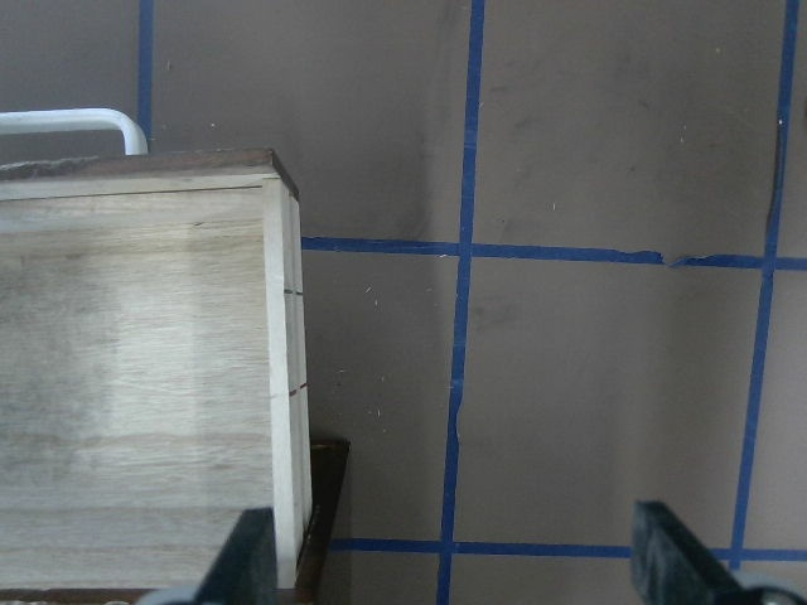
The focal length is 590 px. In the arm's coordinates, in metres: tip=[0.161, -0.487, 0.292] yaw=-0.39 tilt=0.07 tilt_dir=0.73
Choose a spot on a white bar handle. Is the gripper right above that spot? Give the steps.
White bar handle: at (57, 120)
Spot straight below the gripper: (413, 363)
Error right in the picture ≈ -0.185 m
Error up in the picture ≈ 0.153 m
Picture right, in the arm's axes = (cos(yaw), sin(yaw)) = (cos(-0.39), sin(-0.39)) = (0.925, -0.380)
Picture up, in the arm's axes = (-sin(yaw), cos(yaw)) = (0.380, 0.925)
Move = error right * picture right + error up * picture up = -0.185 * (0.925, -0.380) + 0.153 * (0.380, 0.925) = (-0.113, 0.212) m
New position = tip + move = (0.161, -0.487) + (-0.113, 0.212) = (0.048, -0.275) m
Length of the move = sqrt((-0.113)^2 + 0.212^2) = 0.240 m
Lined up (within 0.02 m)? 0.240 >= 0.02, so no
